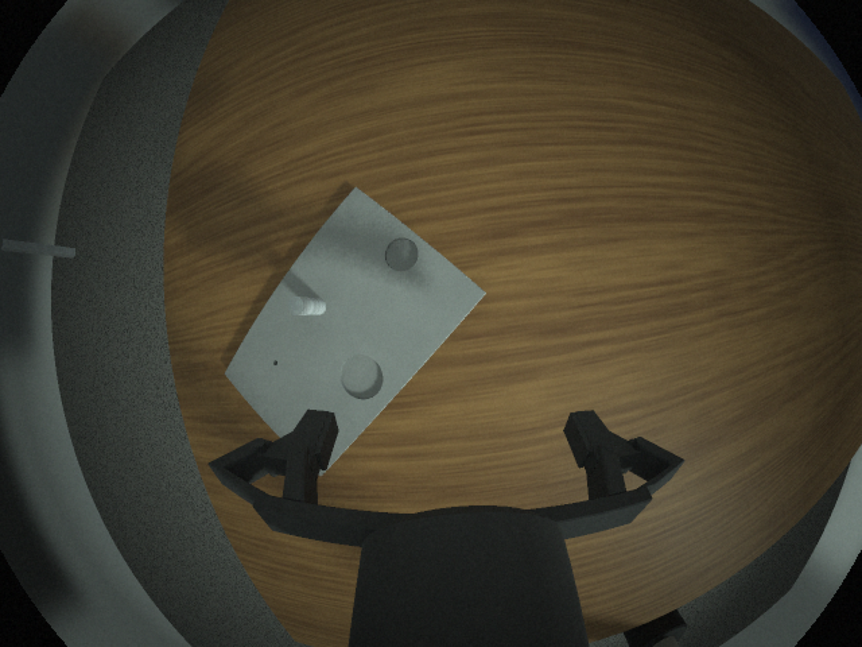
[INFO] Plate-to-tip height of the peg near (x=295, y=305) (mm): 30 mm
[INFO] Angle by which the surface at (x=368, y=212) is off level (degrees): 0°
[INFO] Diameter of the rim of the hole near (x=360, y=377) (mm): 30 mm
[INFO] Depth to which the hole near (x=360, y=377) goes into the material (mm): 4 mm
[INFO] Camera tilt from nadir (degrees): 6°
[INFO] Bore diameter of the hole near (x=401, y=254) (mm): 21 mm
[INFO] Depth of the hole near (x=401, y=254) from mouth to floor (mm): 4 mm
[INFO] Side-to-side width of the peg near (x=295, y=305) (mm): 11 mm
